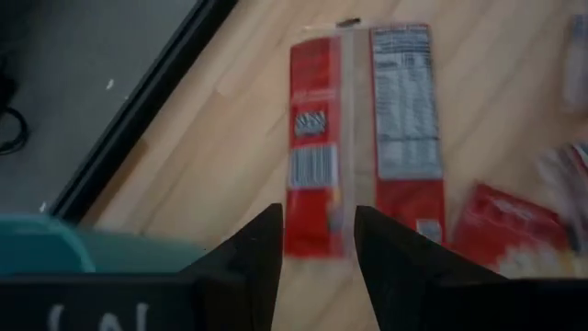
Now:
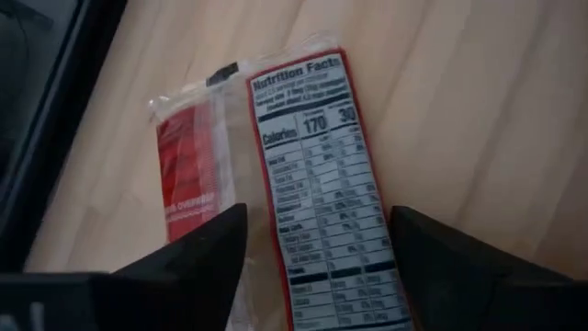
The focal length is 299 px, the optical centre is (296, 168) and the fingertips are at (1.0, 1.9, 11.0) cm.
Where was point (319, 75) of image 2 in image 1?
[415, 36]
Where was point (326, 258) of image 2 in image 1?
[402, 131]
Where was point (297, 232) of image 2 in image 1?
[387, 115]
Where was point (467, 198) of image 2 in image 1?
[477, 118]
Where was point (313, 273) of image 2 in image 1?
[393, 137]
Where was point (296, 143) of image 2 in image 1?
[395, 70]
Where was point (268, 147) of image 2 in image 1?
[378, 70]
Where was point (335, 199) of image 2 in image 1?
[413, 102]
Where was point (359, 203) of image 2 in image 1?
[425, 106]
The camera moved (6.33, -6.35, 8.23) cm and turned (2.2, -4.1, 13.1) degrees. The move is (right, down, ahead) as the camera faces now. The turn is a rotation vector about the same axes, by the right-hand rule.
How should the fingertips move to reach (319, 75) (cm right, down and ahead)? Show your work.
Match in image 1: (415, 36)
Lens distortion: small
Corrected for the turn = (415, 36) rotated by (-2.2, 4.1, -13.1) degrees = (405, 20)
Disparity in x = 405 - 319 = 86 px
Pixels from centre = 405 - 296 = 109 px
Depth = (focal length * move right - pixels from centre * move ahead) / disparity = (299 * 6.33 - 109 * 8.23) / 86 = (1892.67 - 897.07) / 86 = 995.6 / 86 = 11.6 cm
Right of the camera = (x - centre x) * depth / focal length = (319 - 296) * 11.6 / 299 = 0.9 cm
Down from the camera = (y - centre y) * depth / focal length = (75 - 168) * 11.6 / 299 = -3.6 cm
From the fingertips = (right, down, depth) - fingertips = (0.9, -3.6, 11.6) - (1.0, 1.9, 11.0) = (-0.1, -5.5, 0.6) cm
Between the fingers? no
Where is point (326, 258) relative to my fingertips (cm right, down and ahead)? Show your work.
Match in image 1: (402, 131)
Lens distortion: small
Corrected for the turn = (402, 131) rotated by (-2.2, 4.1, -13.1) degrees = (416, 116)
Disparity in y = 116 - 258 = -142 px
Pixels from centre = 116 - 168 = -52 px
Depth = (focal length * move down - pixels from centre * move ahead) / disparity = (299 * (-6.35) - (-52) * 8.23) / (-142) = (-1898.65 - (-427.96)) / (-142) = -1470.69 / (-142) = 10.4 cm
Right of the camera = (x - centre x) * depth / focal length = (326 - 296) * 10.4 / 299 = 1.0 cm
Down from the camera = (y - centre y) * depth / focal length = (258 - 168) * 10.4 / 299 = 3.1 cm
From the fingertips = (right, down, depth) - fingertips = (1.0, 3.1, 10.4) - (1.0, 1.9, 11.0) = (0.0, 1.2, -0.6) cm
Between the fingers? yes
